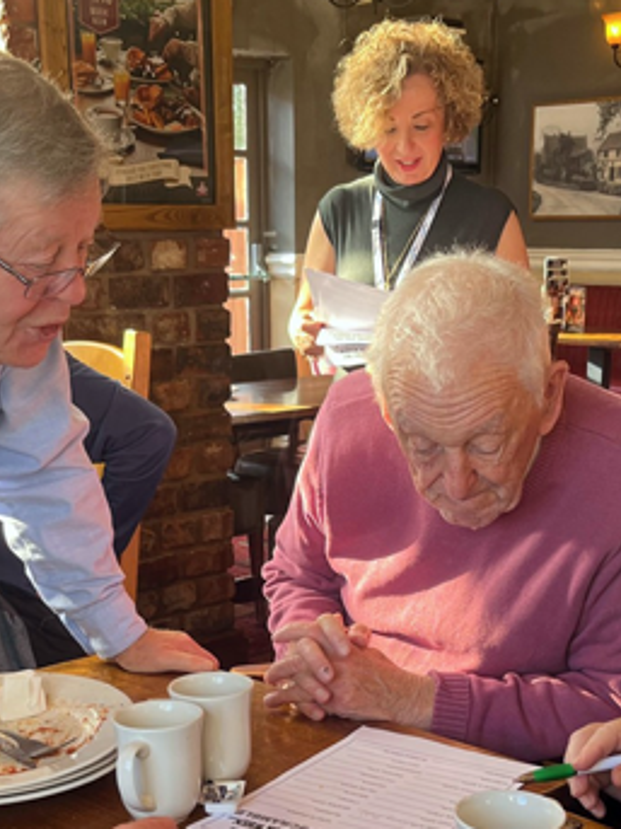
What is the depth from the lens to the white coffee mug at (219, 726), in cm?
116.1
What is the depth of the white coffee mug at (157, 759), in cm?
105.9
